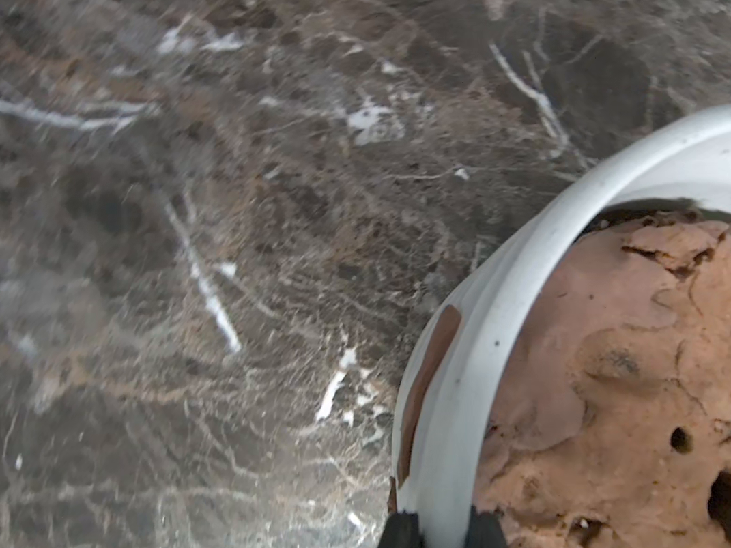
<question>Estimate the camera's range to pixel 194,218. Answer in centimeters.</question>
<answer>Pixel 194,218 sits about 27 centimeters away.</answer>
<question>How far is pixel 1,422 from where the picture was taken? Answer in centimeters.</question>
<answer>25 centimeters from the camera.</answer>
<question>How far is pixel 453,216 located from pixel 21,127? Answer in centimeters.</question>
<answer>Around 23 centimeters.</answer>
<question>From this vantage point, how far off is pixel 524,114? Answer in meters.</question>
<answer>That's 0.28 meters.</answer>
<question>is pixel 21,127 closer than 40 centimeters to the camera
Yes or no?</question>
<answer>yes</answer>
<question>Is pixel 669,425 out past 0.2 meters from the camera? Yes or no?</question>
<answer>no</answer>
